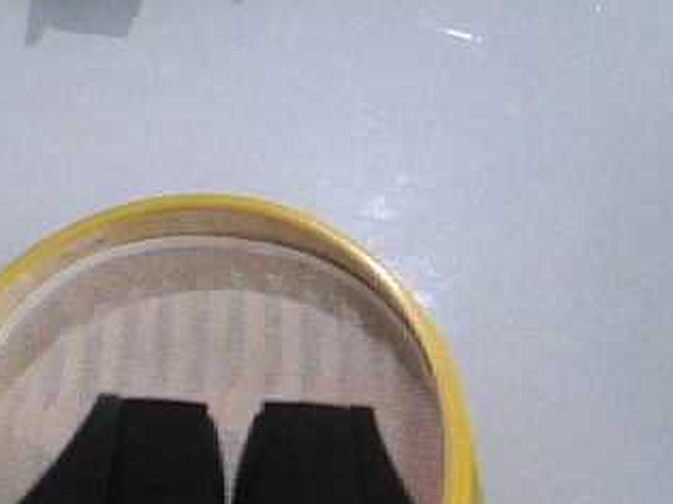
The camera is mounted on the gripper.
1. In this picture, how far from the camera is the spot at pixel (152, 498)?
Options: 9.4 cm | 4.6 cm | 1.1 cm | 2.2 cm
9.4 cm
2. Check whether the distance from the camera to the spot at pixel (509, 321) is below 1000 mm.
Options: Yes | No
Yes
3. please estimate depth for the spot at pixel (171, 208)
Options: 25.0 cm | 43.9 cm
43.9 cm
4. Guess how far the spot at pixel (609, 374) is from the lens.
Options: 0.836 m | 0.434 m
0.434 m
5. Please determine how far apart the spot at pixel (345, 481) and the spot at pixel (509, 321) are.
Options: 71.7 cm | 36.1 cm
36.1 cm
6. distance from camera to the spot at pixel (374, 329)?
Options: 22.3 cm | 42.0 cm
42.0 cm
